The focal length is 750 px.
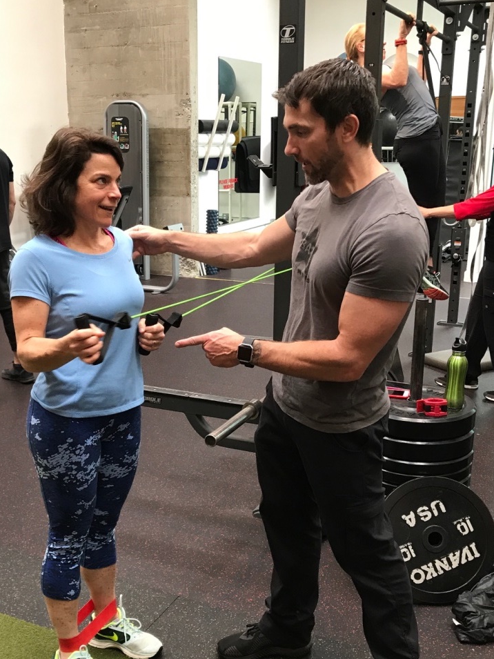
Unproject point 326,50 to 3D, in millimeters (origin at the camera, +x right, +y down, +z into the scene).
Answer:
(1105, -3906, 10894)

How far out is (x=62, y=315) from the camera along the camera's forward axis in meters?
1.68

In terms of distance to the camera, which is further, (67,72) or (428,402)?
(67,72)

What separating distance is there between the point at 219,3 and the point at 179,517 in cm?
718

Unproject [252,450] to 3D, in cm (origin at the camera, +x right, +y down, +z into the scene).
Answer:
(2, 50, 305)

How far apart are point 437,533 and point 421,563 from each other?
4.3 inches

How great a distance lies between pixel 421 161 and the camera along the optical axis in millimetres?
4132

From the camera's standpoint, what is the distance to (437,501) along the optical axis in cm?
242

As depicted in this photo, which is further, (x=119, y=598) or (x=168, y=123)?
(x=168, y=123)

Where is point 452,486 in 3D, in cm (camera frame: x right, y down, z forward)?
(66, 51, 241)

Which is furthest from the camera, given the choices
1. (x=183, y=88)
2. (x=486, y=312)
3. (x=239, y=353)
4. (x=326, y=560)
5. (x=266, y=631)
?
(x=183, y=88)

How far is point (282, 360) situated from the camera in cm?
163

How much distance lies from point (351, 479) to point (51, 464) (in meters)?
0.71

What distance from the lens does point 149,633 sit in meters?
2.19

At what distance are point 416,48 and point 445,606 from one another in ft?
26.6

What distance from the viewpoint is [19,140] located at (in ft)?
24.9

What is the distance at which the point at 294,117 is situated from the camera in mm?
1615

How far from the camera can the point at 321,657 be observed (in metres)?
2.14

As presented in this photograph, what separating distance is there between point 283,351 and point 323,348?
0.09 metres

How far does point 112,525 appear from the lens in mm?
1966

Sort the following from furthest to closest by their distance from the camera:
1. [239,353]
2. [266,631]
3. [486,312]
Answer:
[486,312], [266,631], [239,353]

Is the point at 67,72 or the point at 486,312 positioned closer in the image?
the point at 486,312

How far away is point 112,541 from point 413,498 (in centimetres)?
101
